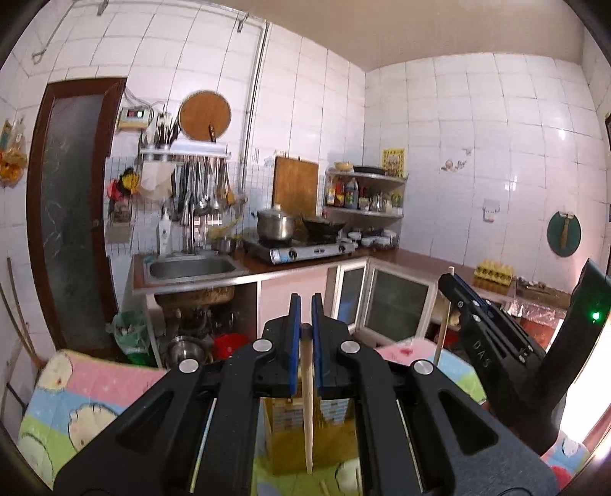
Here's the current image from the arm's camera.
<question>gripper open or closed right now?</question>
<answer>Looks nearly closed, with the fingers close together</answer>
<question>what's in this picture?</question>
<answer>A wide-angle view of a white-tiled kitchen with a sink, stove, hanging utensils and shelves, seen past black gripper parts over a colorful patterned cloth with wooden sticks in front.</answer>
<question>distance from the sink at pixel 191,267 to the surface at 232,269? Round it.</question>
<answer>Best guess: 0.2 m.</answer>
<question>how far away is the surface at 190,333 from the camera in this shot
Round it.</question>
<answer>Around 1.3 m.</answer>
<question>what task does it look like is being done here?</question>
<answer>Probably handling thin wooden sticks, maybe chopsticks</answer>
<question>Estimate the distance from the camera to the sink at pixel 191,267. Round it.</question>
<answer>The camera is 1.1 m from the sink at pixel 191,267.</answer>
